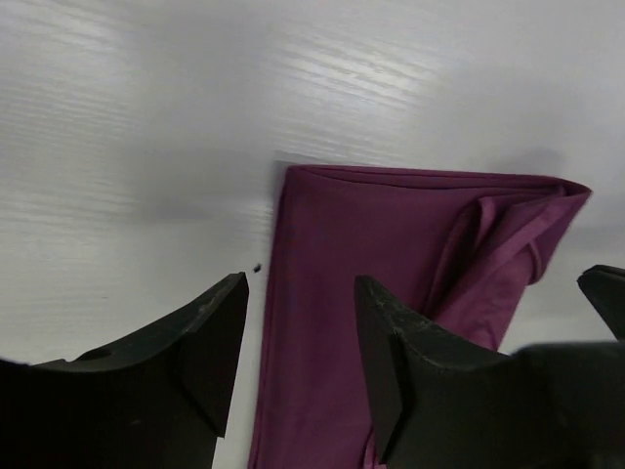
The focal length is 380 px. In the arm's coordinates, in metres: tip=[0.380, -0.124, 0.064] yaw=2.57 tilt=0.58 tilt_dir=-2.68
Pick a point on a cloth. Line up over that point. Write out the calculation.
Cloth: pixel (456, 243)
Where the gripper would land: (273, 238)
Gap right in the picture ≈ 0.108 m
Gap up in the picture ≈ -0.017 m
Picture right, in the arm's axes = (cos(yaw), sin(yaw)) = (cos(2.57), sin(2.57)) = (-0.841, 0.541)
Picture up, in the arm's axes = (-sin(yaw), cos(yaw)) = (-0.541, -0.841)
Move = gap right × picture right + gap up × picture up = 0.108 × (-0.841, 0.541) + (-0.017) × (-0.541, -0.841) = (-0.082, 0.073) m
Goal = tip + move = (0.380, -0.124) + (-0.082, 0.073) = (0.298, -0.051) m
Length of the move = √((-0.082)² + 0.073²) = 0.110 m
Already lined up (within 0.02 m)? 0.110 ≥ 0.02, so no
